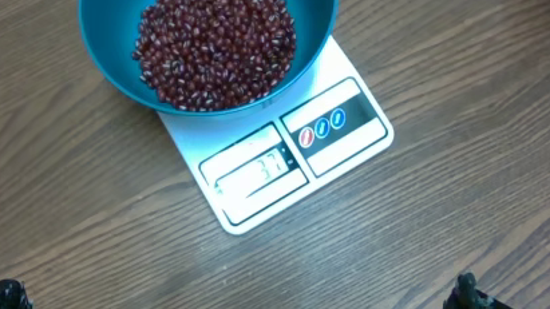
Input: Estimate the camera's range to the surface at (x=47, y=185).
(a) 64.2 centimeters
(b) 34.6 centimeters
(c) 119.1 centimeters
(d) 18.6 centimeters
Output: b
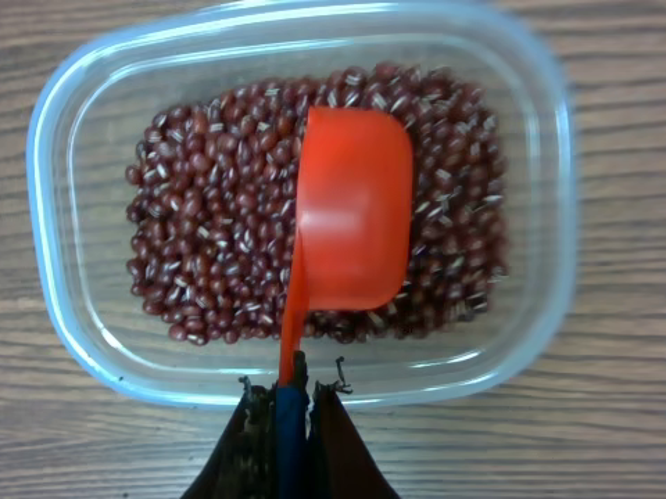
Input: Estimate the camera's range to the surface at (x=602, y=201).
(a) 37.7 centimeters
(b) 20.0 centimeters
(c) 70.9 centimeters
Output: b
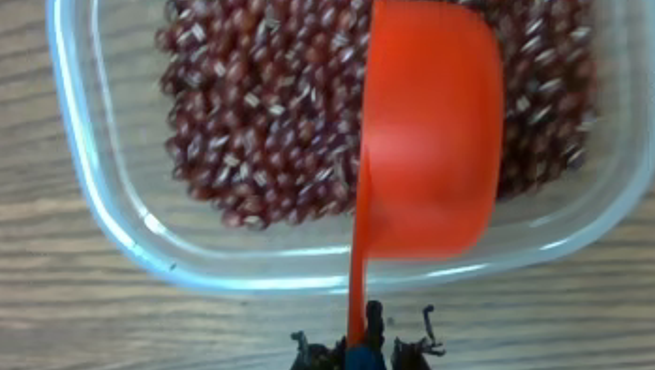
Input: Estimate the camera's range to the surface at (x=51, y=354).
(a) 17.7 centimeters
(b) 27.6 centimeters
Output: b
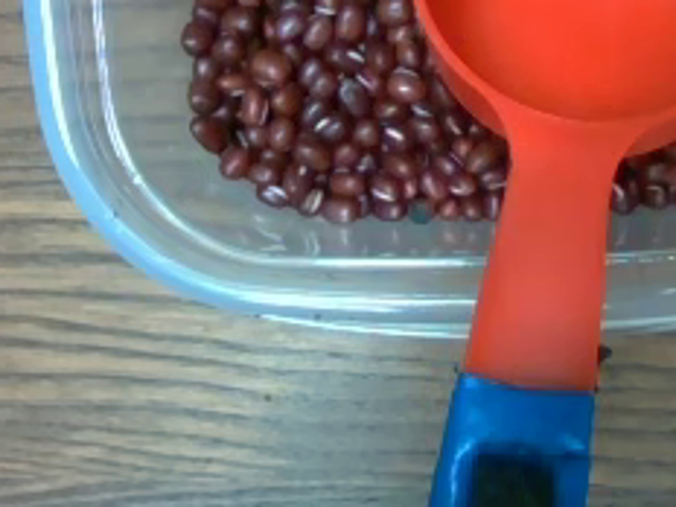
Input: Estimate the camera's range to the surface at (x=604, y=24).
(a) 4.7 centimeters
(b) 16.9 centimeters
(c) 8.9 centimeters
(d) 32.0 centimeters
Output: b
